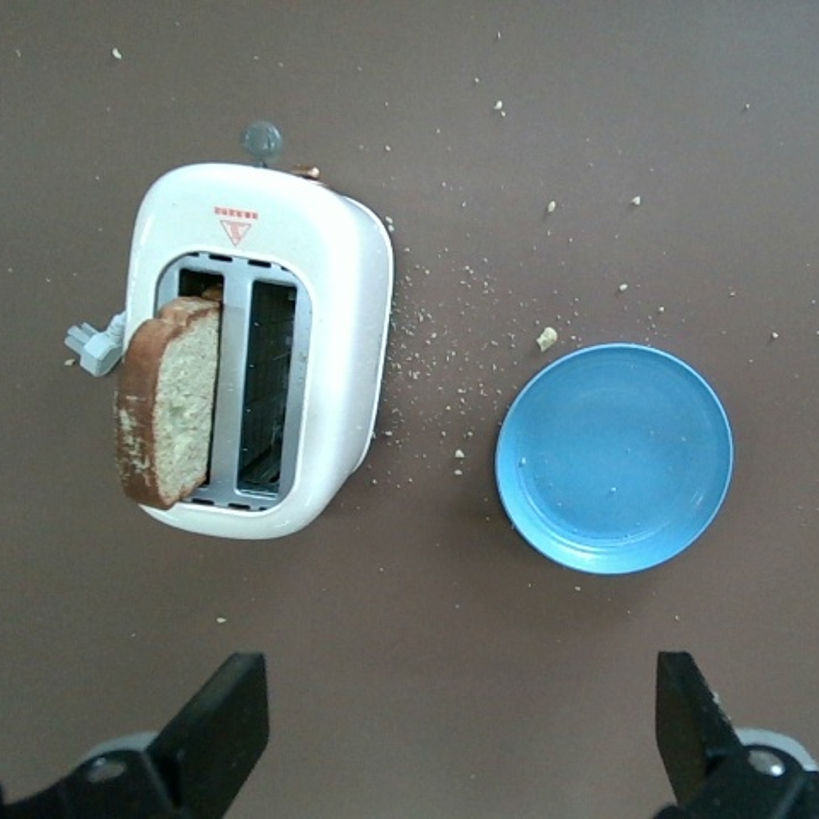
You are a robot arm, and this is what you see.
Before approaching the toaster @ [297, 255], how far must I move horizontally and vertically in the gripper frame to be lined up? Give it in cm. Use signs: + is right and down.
[-10.6, -13.4]
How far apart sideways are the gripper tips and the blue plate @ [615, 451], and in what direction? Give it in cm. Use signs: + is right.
+10.3
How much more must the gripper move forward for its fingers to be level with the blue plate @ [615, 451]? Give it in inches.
15.8
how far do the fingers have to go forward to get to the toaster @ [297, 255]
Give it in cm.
21.6
